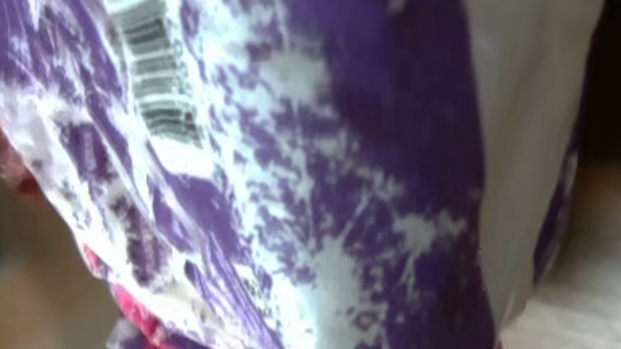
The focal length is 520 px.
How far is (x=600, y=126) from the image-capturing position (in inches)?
3.63

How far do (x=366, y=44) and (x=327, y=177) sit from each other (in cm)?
1.4

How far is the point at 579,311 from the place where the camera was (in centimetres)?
10.7

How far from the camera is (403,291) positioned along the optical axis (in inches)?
2.33

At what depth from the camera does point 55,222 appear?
37.9 centimetres

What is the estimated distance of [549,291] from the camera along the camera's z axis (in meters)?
0.11

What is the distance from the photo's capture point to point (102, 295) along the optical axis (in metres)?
0.36

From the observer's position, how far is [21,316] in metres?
0.64

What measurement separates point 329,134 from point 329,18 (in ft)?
0.04

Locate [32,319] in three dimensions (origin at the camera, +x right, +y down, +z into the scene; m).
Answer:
(-0.304, 0.161, 0.598)

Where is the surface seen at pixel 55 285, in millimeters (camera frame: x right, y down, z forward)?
(-211, 94, 453)

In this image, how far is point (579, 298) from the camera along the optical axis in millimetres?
106

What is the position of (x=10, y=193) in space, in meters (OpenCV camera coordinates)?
(-0.238, 0.017, 0.443)

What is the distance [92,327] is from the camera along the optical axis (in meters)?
0.42

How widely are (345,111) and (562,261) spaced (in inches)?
3.02
